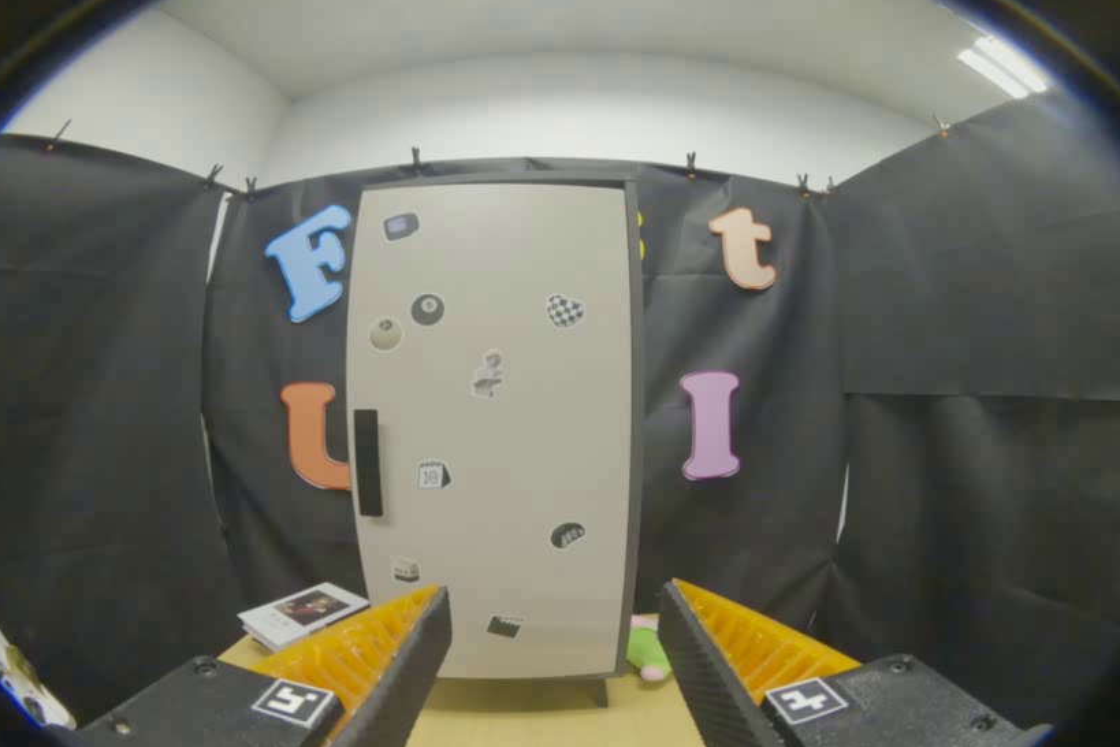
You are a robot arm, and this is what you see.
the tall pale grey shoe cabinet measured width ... 38.1 centimeters
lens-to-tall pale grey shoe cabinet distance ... 54.6 centimeters
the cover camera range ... 72.3 centimeters
